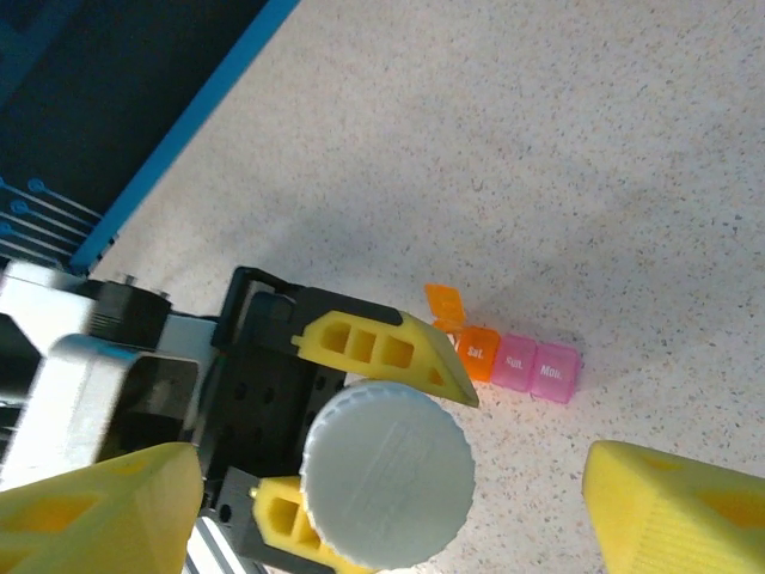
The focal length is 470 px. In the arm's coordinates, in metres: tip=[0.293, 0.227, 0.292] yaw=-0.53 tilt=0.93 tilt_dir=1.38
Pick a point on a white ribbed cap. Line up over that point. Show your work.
White ribbed cap: pixel (389, 466)
Going straight down, the gripper lands at: (421, 468)
Offset right in the image ≈ -0.007 m
Offset up in the image ≈ 0.000 m
Image right, in the arm's axes = (cos(yaw), sin(yaw)) = (cos(-0.53), sin(-0.53)) = (0.863, -0.506)
Image up, in the arm's axes = (-sin(yaw), cos(yaw)) = (0.506, 0.863)
Move = offset right × image right + offset up × image up = -0.007 × (0.863, -0.506) + 0.000 × (0.506, 0.863) = (-0.006, 0.004) m
New position = tip + move = (0.293, 0.227) + (-0.006, 0.004) = (0.287, 0.231) m
Length of the move = √((-0.006)² + 0.004²) = 0.007 m
Lined up before the move (within 0.02 m)? 0.007 < 0.02, so yes
